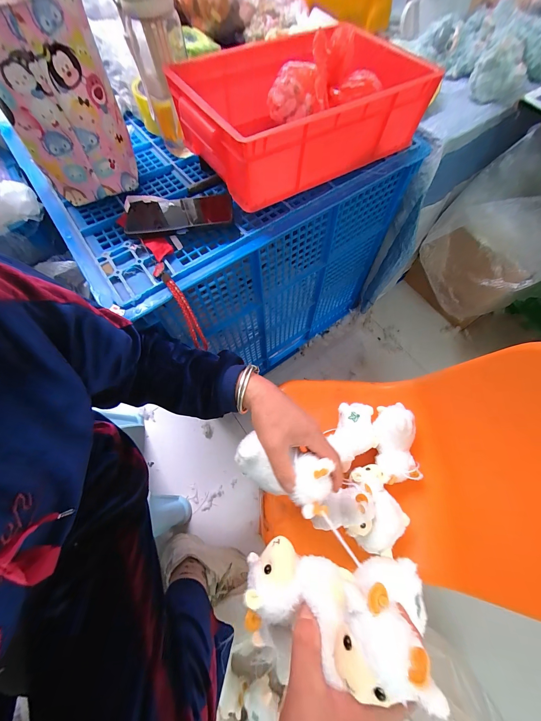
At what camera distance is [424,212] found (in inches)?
26.39

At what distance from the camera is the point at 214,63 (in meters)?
0.40

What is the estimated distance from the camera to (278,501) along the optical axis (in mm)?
438

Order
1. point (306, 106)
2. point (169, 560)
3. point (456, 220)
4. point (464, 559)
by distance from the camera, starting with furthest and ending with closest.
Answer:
point (456, 220)
point (169, 560)
point (306, 106)
point (464, 559)

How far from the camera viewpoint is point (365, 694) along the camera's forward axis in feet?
0.59

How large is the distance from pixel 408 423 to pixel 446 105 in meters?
0.66

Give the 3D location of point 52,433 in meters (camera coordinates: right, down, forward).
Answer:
(-0.193, 0.065, 0.232)

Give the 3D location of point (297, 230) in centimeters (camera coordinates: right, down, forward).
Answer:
(4.8, -22.6, 45.4)

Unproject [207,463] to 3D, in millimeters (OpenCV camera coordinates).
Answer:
(-186, 306, 769)

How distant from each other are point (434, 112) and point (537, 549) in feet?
2.51

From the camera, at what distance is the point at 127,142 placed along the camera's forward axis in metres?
0.43

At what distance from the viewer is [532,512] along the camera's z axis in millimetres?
321

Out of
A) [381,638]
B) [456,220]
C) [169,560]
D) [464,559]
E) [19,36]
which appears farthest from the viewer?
[456,220]

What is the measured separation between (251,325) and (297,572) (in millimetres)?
459

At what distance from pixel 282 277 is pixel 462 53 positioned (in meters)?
0.68

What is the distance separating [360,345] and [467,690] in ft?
2.56

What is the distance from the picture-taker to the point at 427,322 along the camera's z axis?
0.94 m

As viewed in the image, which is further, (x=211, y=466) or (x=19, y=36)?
(x=211, y=466)

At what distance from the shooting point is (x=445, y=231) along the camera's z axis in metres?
0.68

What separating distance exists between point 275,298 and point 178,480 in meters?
0.58

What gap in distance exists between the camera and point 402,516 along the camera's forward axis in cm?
39.7

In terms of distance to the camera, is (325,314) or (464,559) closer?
(464,559)

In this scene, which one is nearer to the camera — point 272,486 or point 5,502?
point 5,502
